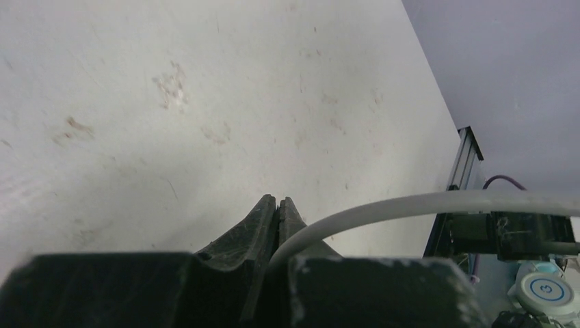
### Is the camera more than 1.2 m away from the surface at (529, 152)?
No.

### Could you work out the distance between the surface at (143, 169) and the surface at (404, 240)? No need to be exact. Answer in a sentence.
Measured in 3D, the distance from the surface at (143, 169) to the surface at (404, 240) is 0.33 m.

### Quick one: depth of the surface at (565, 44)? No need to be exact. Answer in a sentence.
The distance from the camera to the surface at (565, 44) is 0.52 m.

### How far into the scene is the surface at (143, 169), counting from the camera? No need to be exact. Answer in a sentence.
Seen from the camera, the surface at (143, 169) lies at a depth of 0.19 m.

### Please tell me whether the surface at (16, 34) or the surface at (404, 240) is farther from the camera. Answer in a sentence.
Depth comparison of the surface at (16, 34) and the surface at (404, 240): the farther is the surface at (404, 240).

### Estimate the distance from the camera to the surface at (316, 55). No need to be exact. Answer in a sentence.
The z-distance from the camera to the surface at (316, 55) is 0.34 m.

